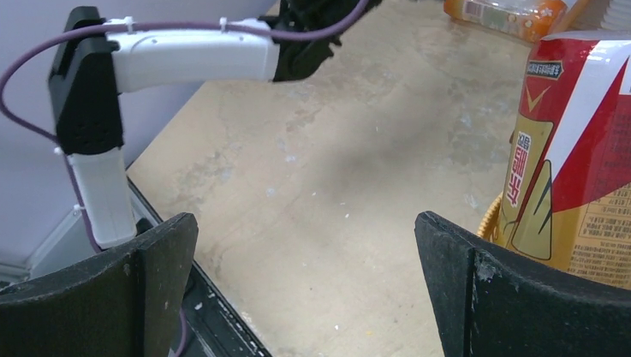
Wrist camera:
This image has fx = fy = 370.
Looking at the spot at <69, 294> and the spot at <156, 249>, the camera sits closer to the spot at <69, 294>.
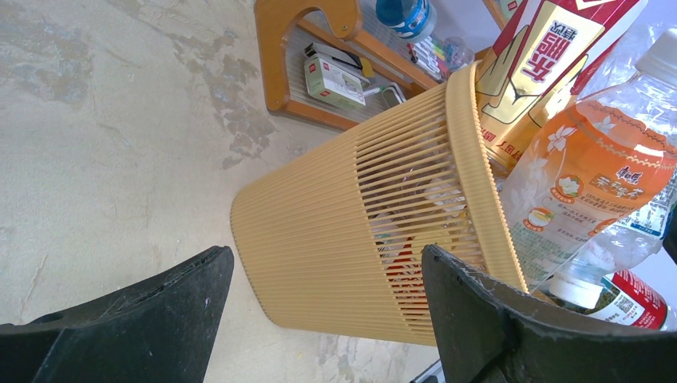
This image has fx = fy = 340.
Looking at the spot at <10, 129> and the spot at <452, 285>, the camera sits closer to the spot at <452, 285>.
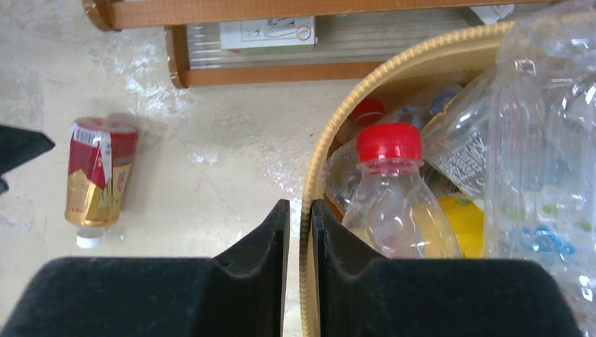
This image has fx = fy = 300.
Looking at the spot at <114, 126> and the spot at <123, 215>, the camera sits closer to the spot at <114, 126>.
